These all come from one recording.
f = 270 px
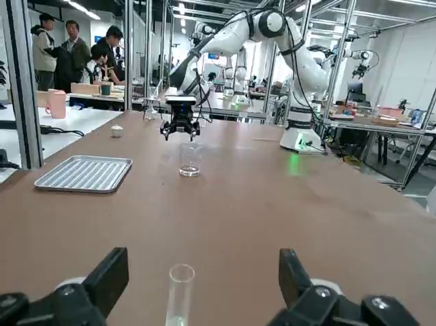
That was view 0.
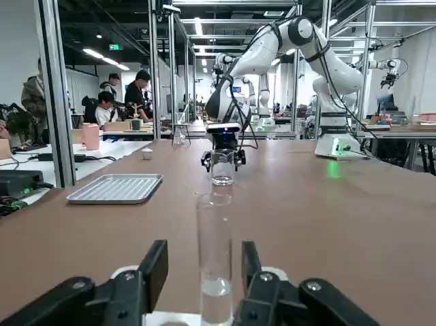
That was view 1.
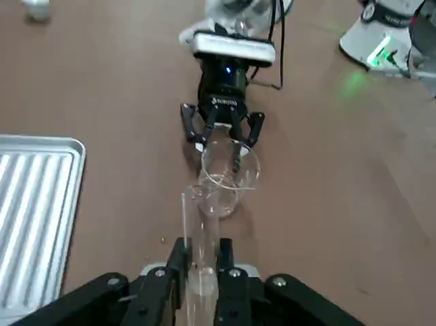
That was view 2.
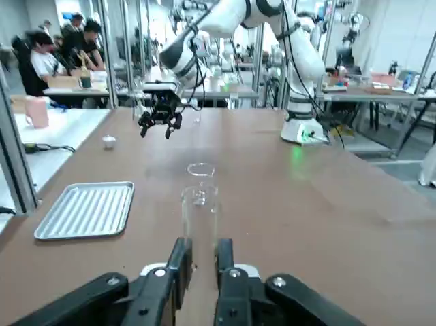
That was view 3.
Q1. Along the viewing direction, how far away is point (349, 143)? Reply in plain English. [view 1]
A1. The distance from the camera to point (349, 143) comes out to 120.7 centimetres.

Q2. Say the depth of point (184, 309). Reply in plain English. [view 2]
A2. Looking through the camera, point (184, 309) is about 30.6 centimetres away.

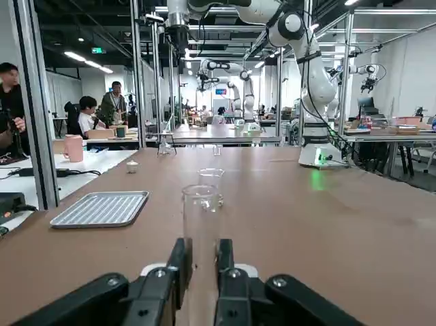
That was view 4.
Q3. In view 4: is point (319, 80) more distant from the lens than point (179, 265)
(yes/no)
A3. Yes

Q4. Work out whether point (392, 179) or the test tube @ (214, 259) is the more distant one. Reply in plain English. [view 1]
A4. Of the two, point (392, 179) and the test tube @ (214, 259), the farther is point (392, 179).

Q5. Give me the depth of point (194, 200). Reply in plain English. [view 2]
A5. Point (194, 200) appears at a camera distance of 13.4 centimetres.

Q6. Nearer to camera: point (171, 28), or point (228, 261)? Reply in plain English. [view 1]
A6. When point (171, 28) and point (228, 261) are compared by distance to the camera, the closer is point (228, 261).

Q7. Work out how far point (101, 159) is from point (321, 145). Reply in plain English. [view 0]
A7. Point (101, 159) and point (321, 145) are 104.2 centimetres apart.

